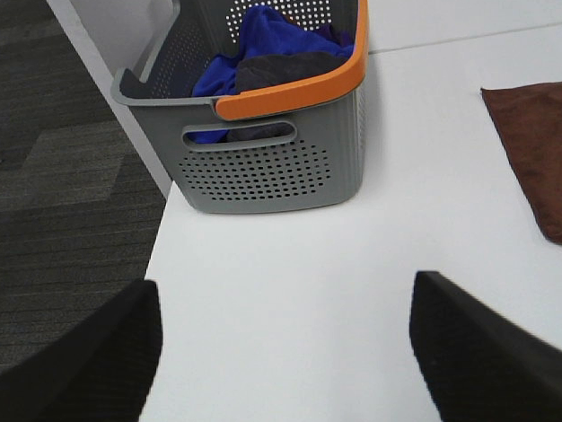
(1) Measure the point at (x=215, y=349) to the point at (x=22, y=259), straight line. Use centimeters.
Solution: Approx. 141.3 cm.
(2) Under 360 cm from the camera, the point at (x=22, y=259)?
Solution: Yep.
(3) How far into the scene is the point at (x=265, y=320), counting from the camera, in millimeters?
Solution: Approx. 470 mm.
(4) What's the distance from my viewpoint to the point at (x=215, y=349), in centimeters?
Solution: Approx. 46.1 cm.
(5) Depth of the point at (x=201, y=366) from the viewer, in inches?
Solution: Approx. 17.8 in.
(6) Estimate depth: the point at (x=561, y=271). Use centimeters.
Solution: Approx. 43.9 cm.
